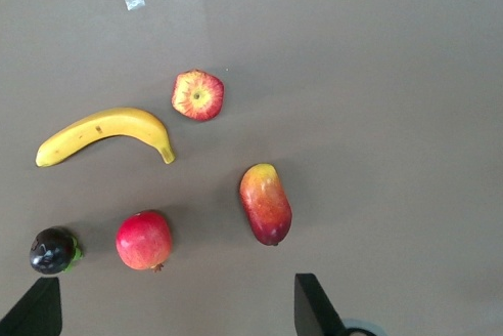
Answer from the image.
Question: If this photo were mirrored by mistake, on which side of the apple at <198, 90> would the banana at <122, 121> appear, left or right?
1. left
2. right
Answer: 2.

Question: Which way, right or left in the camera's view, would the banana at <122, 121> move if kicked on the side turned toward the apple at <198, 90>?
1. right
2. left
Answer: 2.

